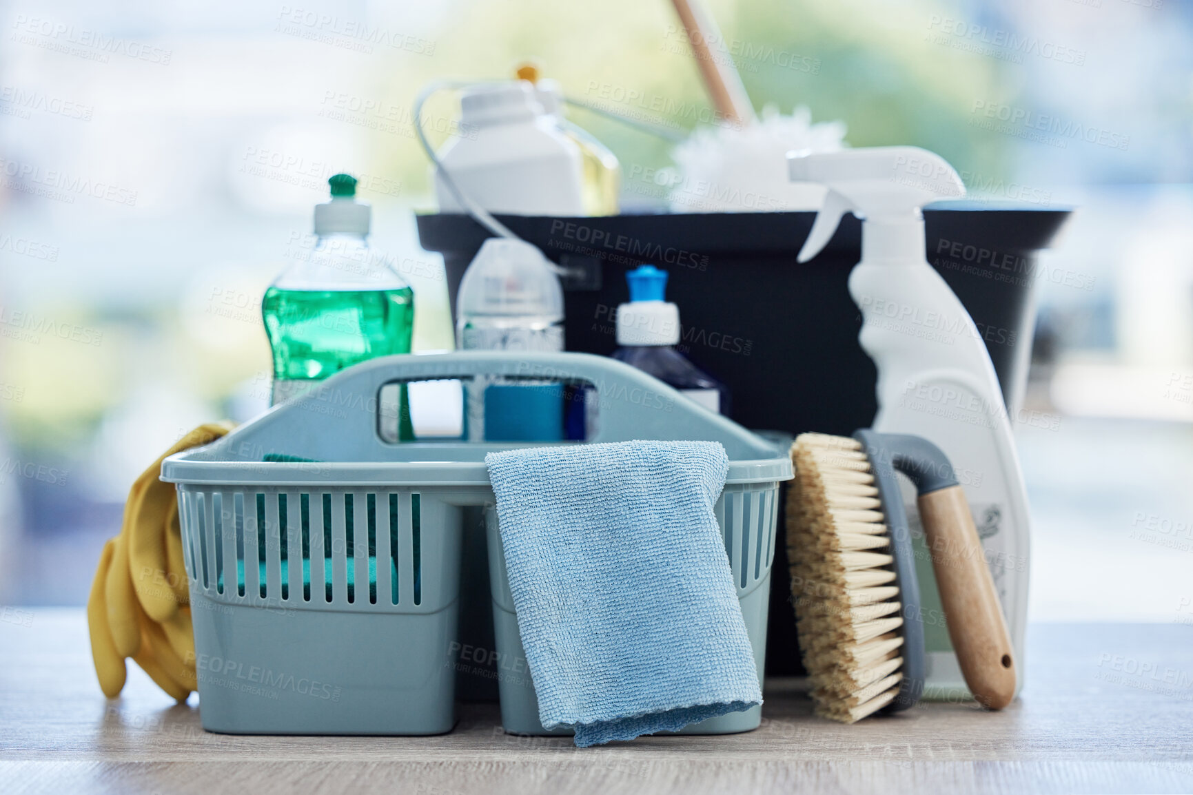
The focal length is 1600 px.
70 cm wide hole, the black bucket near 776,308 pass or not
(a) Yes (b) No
(a)

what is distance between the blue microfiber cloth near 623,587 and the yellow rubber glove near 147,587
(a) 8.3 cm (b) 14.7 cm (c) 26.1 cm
(c)

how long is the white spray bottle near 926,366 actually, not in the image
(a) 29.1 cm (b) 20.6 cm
(a)

